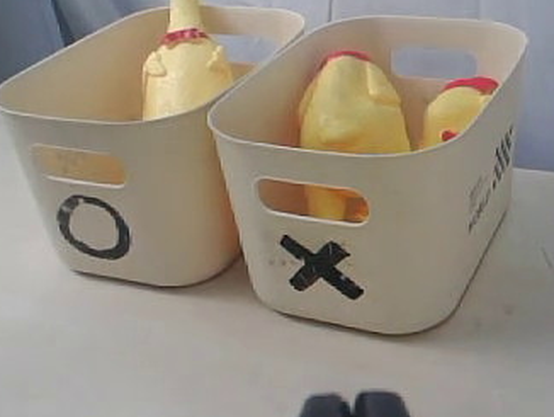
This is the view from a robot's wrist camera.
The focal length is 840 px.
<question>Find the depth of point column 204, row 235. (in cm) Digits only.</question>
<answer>62.1</answer>
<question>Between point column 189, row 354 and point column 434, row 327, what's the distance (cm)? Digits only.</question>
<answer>16.8</answer>
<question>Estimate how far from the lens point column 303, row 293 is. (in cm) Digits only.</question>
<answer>56.6</answer>
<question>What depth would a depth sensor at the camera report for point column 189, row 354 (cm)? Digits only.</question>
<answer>57.4</answer>
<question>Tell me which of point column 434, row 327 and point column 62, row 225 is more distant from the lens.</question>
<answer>point column 62, row 225</answer>
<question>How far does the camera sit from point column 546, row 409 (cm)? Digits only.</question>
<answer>48.4</answer>
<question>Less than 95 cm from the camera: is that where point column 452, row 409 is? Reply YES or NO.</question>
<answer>YES.</answer>
